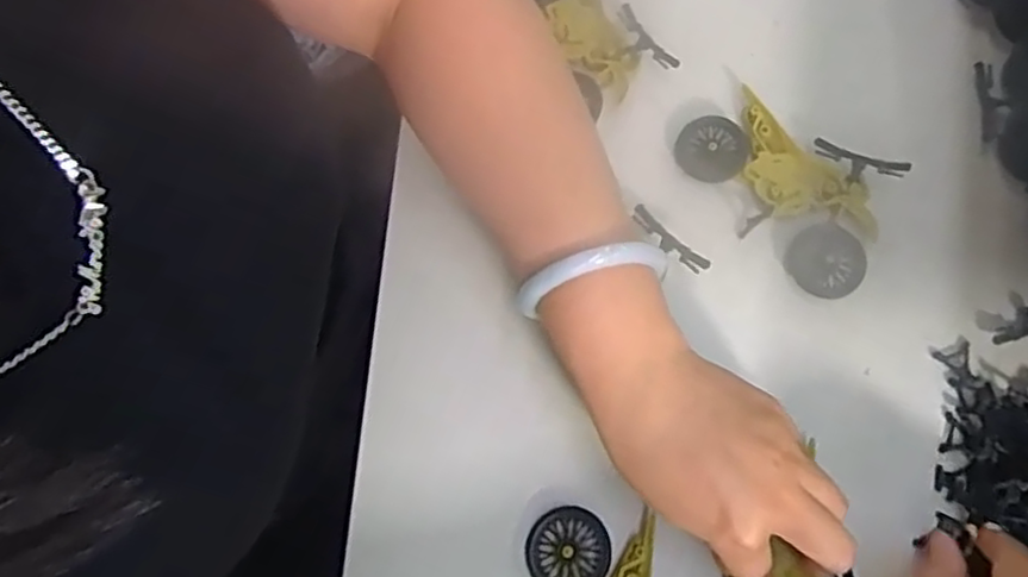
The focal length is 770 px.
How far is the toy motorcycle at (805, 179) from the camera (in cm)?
41.5
